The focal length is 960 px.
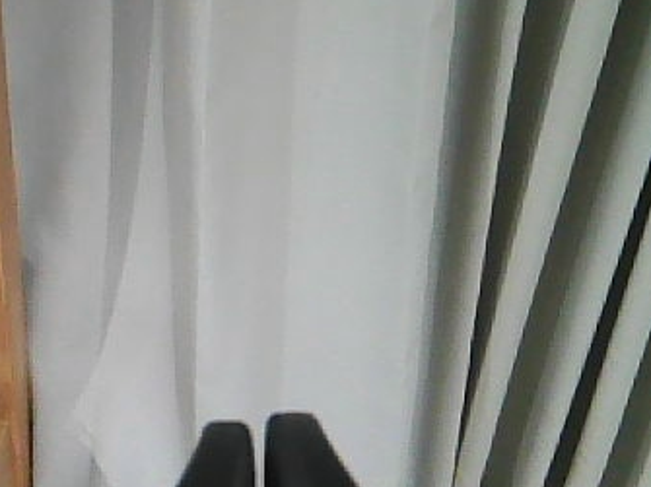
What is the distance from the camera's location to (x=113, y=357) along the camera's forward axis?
97.1 centimetres

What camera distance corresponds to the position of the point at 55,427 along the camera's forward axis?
38.47 inches

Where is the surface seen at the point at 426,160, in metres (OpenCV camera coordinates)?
(0.095, -0.078, 0.918)

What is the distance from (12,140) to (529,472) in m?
0.78

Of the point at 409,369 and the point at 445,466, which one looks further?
the point at 445,466

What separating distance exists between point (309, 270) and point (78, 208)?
0.774 ft

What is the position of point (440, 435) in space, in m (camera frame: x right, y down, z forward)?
(0.140, 0.237, 1.200)

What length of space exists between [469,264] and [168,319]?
1.127 ft

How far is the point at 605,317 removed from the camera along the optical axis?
116.4 cm

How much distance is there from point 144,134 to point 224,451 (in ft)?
2.71

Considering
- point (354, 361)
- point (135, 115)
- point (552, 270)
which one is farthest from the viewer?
point (552, 270)

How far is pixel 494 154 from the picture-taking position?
1012 mm

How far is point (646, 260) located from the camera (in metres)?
1.09

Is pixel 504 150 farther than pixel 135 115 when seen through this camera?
Yes

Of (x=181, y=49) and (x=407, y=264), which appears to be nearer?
(x=181, y=49)

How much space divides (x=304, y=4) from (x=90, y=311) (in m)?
0.37

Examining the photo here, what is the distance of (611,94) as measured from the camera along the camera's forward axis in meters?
1.06

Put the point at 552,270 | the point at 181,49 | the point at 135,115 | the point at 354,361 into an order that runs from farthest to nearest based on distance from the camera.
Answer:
the point at 552,270 > the point at 354,361 > the point at 135,115 > the point at 181,49

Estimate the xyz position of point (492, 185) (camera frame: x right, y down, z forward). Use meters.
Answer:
(0.175, -0.061, 1.032)

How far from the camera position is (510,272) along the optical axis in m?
1.10

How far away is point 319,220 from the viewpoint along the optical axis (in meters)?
0.94

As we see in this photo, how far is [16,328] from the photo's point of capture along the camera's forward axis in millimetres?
891

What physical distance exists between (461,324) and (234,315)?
0.31m
